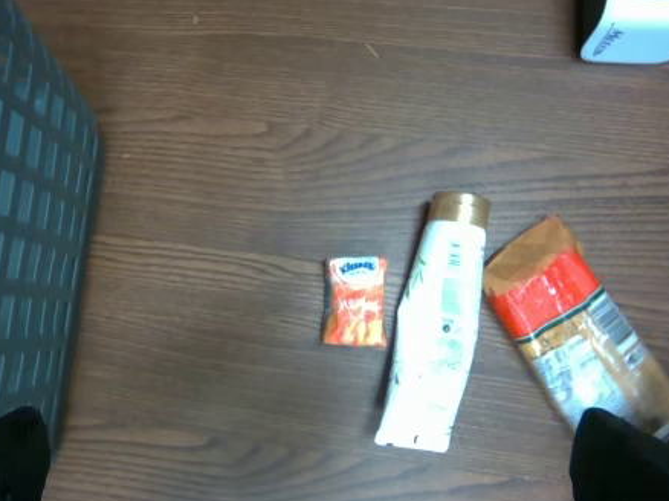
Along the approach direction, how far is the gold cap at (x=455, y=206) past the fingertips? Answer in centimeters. 31.6 centimetres
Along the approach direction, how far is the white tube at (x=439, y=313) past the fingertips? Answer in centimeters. 26.8 centimetres
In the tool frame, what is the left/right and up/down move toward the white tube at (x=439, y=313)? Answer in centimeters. right by 10.9 centimetres, then down by 14.0 centimetres
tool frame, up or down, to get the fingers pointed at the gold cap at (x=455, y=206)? down
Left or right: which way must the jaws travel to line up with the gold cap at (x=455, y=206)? right
